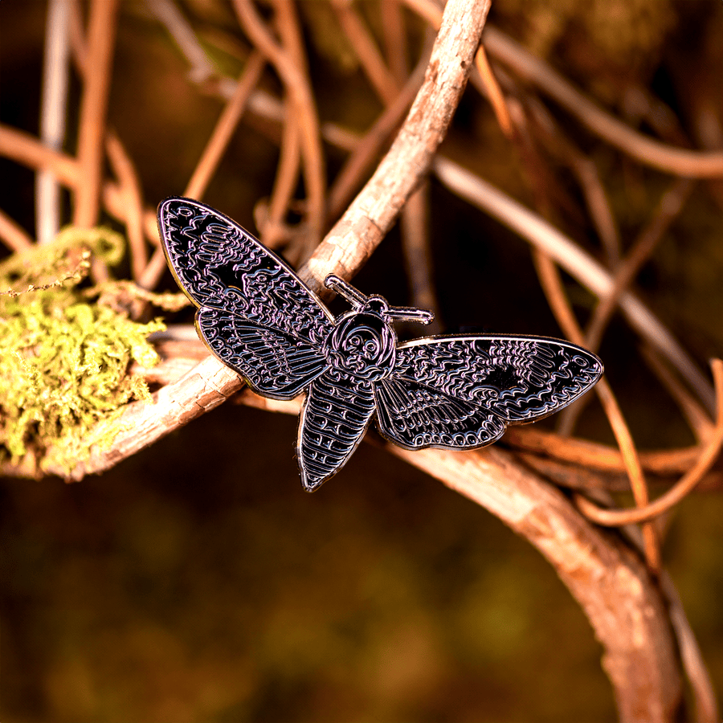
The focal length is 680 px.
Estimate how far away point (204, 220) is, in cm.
6.7
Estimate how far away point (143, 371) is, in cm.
7.3
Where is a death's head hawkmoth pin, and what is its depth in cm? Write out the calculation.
Location: (357, 352)
Endpoints: (168, 262), (544, 416)
Size in pixels = √((544 - 168)² + (416 - 262)²) = 406 px
Physical size ≈ 4.2 cm
Depth = focal length · physical size / size in pixels = 680 · 4.2 / 406 = 7.0 cm
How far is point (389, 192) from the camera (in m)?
0.072
